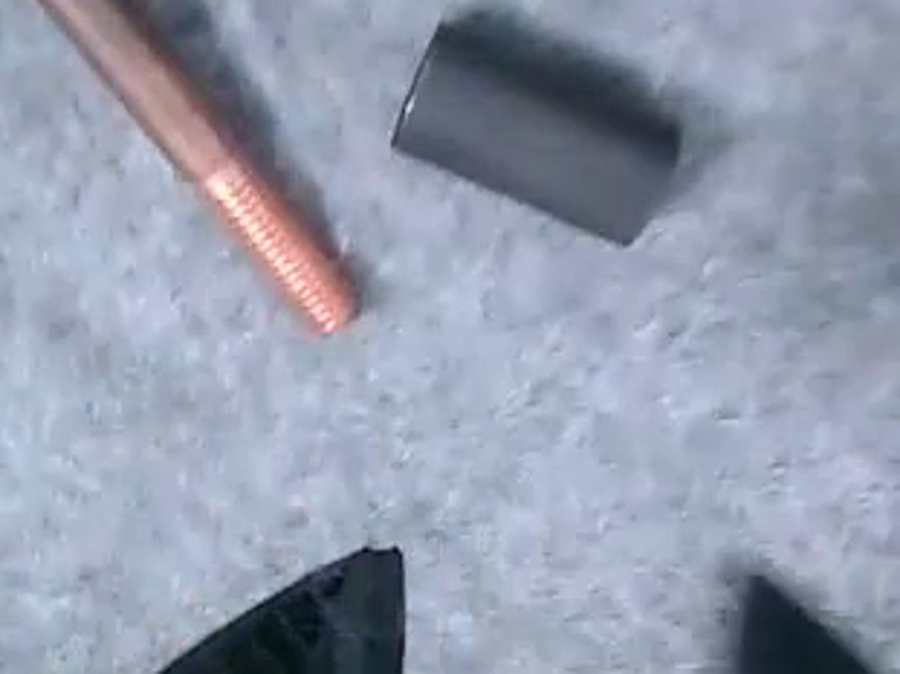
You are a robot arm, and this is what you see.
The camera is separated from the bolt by 166 mm.
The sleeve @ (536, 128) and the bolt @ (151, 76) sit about 49 mm from each other.
